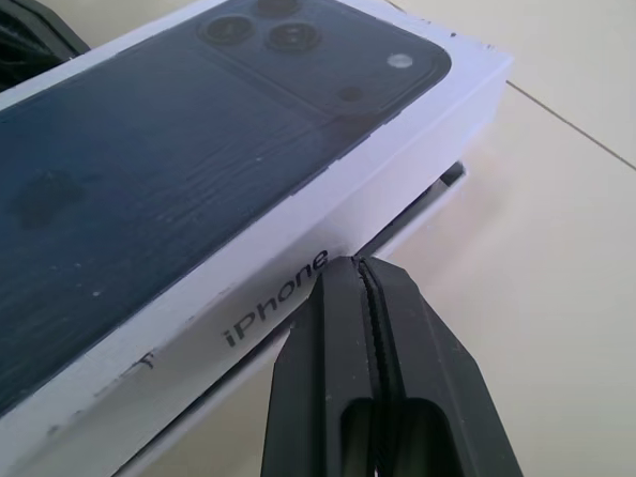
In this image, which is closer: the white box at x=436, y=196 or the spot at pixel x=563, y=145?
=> The white box at x=436, y=196
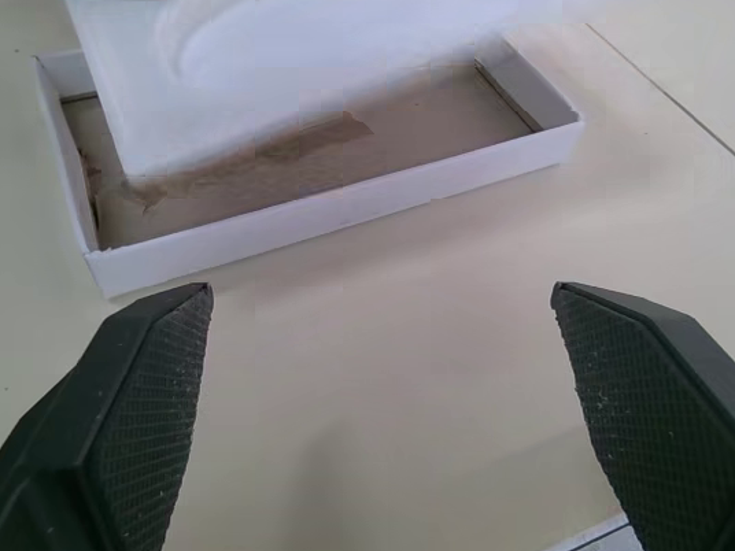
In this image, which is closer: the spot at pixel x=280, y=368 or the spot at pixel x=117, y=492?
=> The spot at pixel x=117, y=492
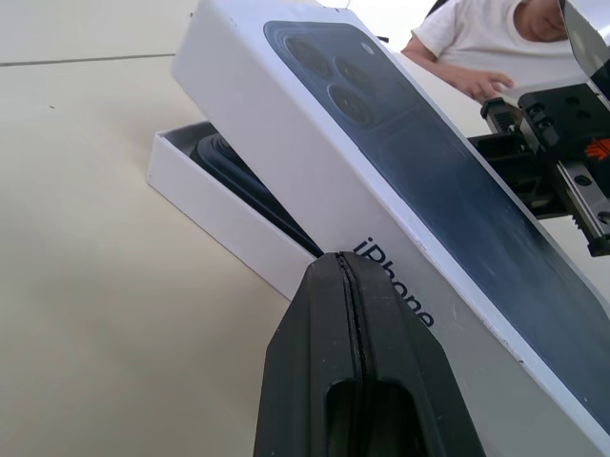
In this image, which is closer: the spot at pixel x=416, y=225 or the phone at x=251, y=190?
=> The spot at pixel x=416, y=225
